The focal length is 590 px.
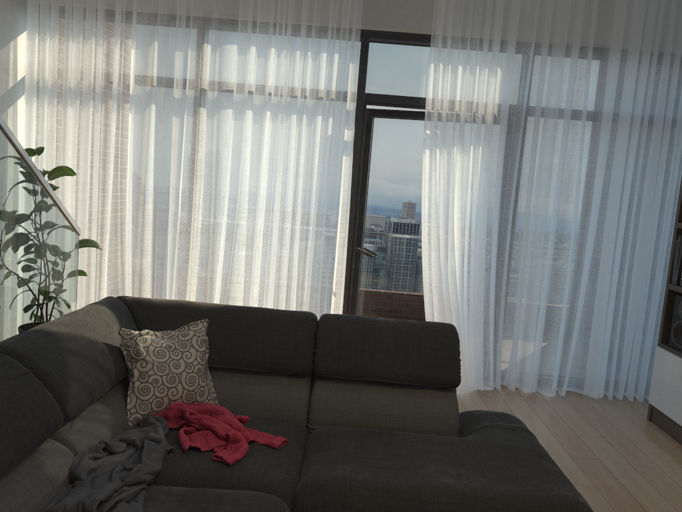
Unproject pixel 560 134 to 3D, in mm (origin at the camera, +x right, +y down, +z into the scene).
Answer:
(1510, -836, 4063)

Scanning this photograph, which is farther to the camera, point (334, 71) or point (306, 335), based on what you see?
point (334, 71)

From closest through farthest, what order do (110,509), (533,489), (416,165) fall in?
(110,509)
(533,489)
(416,165)

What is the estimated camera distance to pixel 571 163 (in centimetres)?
410

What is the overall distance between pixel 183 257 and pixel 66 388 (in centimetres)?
236

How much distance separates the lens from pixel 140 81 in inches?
160

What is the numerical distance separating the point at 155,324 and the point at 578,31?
331 centimetres

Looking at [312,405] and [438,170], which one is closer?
[312,405]

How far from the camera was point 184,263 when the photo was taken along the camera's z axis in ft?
13.9

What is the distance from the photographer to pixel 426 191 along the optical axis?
413 cm

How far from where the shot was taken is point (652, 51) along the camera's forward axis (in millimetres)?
4041

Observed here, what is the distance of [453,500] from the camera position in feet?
6.17

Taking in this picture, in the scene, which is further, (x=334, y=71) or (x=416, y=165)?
(x=416, y=165)

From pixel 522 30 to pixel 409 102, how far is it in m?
0.89

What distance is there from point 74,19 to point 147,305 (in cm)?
245

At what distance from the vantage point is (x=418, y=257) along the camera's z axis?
15.0 ft

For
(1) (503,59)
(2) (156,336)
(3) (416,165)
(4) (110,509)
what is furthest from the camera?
(3) (416,165)

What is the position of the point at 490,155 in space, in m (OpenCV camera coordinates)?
(1.02, -0.69, 4.03)

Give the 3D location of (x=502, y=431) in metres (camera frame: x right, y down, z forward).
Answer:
(0.67, 0.73, 2.47)

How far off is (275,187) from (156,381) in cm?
221

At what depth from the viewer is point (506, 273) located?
4.16 meters

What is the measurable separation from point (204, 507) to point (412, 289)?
312 cm

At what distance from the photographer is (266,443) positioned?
2.12 meters
